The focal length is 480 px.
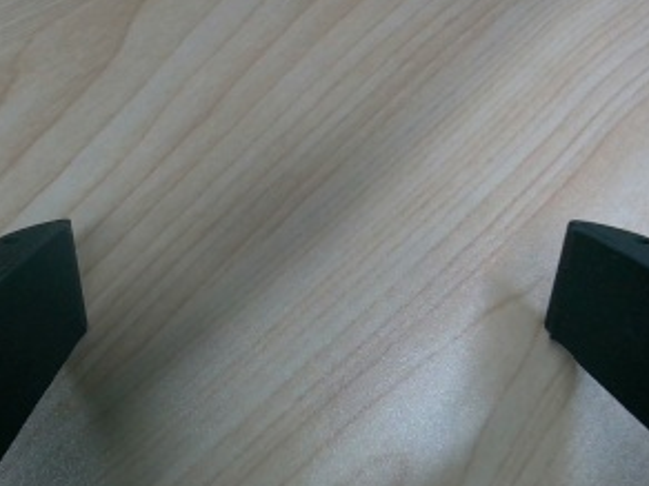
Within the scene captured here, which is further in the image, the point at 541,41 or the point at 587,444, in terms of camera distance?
the point at 541,41

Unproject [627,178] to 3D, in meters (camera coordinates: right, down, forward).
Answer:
(0.069, -0.015, 0.117)

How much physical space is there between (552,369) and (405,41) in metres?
0.09

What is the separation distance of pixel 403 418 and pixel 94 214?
77 mm

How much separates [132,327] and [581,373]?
0.290ft

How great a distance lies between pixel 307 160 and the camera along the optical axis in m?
0.11

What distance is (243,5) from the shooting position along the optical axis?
13.1 cm

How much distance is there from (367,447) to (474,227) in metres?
0.05

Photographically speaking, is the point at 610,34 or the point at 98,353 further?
the point at 610,34

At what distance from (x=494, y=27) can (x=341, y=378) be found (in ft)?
0.34

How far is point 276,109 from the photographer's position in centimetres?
11.8

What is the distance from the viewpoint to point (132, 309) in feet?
0.31

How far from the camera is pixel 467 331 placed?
0.10 m

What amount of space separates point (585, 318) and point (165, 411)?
0.07m

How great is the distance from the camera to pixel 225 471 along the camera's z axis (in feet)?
0.28

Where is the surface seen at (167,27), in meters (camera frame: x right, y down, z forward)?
(-0.042, -0.058, 0.126)

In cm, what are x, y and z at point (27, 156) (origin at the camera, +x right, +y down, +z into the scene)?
(-7.0, -2.1, 10.7)

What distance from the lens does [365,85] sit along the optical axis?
12.3cm

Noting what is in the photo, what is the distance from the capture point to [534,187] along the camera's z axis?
0.11m

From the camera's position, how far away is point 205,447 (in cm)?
8.7

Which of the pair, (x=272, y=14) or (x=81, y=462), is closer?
(x=81, y=462)
